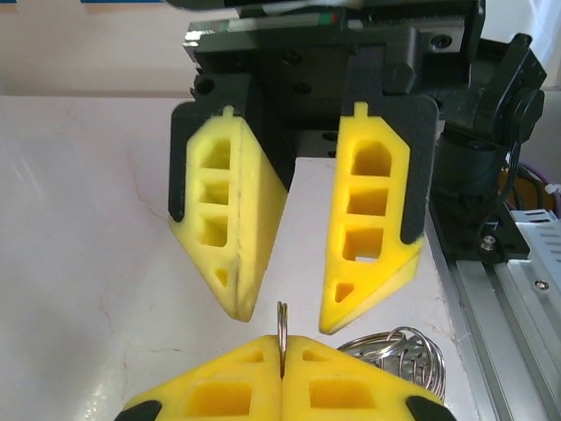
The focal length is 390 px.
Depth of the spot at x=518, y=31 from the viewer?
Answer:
29.1cm
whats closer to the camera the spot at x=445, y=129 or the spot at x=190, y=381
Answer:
the spot at x=190, y=381
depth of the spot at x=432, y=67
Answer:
13.0cm
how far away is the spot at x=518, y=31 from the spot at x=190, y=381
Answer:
33.6cm
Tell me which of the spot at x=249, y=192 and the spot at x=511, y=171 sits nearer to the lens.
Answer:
the spot at x=249, y=192
